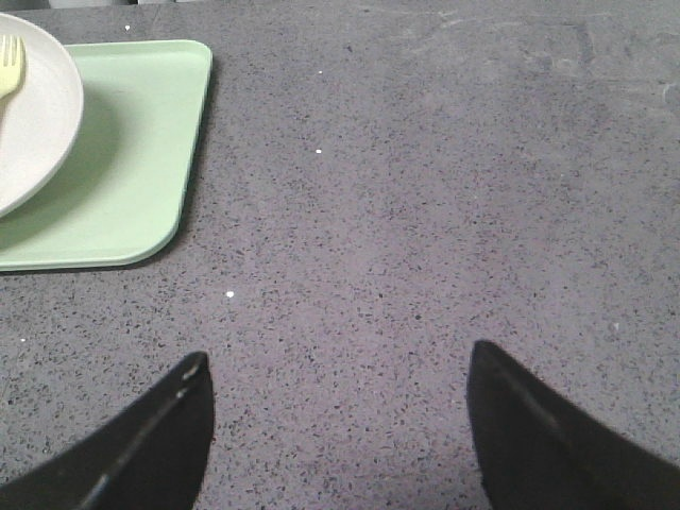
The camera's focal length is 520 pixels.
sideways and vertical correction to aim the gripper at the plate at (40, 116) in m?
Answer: left: 0.250 m, then up: 0.015 m
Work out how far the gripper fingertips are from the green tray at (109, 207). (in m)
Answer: about 0.311 m
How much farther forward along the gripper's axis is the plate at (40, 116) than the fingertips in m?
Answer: about 0.346 m
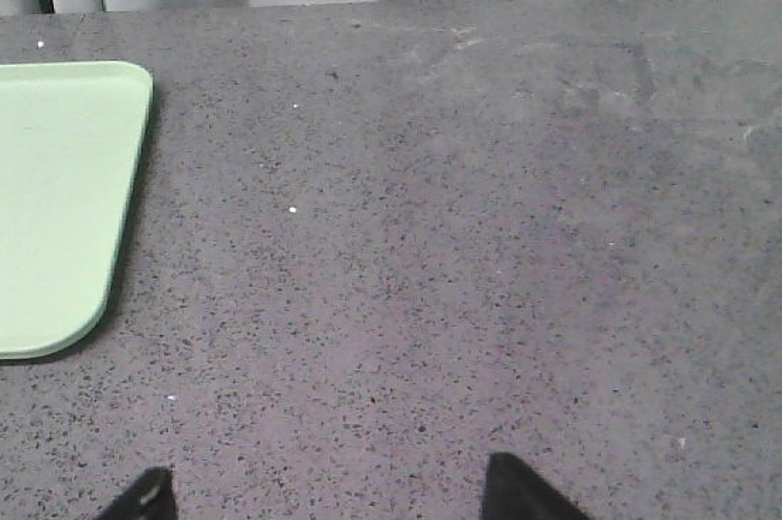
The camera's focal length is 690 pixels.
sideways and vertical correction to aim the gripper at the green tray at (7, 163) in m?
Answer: left: 0.206 m, then up: 0.010 m
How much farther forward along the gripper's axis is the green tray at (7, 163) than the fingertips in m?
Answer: about 0.352 m
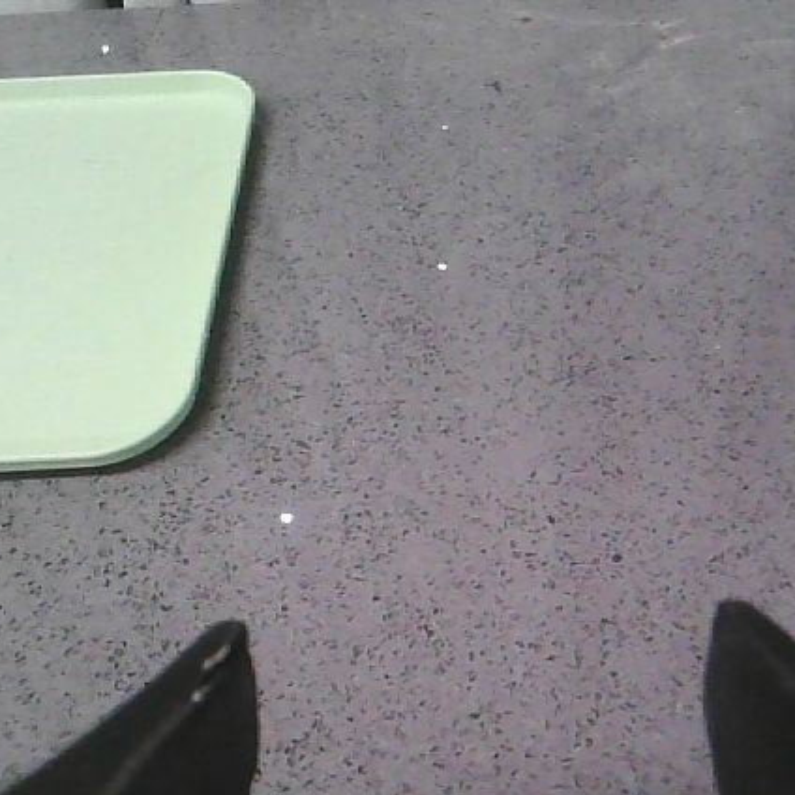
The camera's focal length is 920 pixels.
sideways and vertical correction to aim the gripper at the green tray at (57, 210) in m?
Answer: left: 0.204 m, then up: 0.012 m
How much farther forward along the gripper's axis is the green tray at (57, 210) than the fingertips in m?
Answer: about 0.351 m
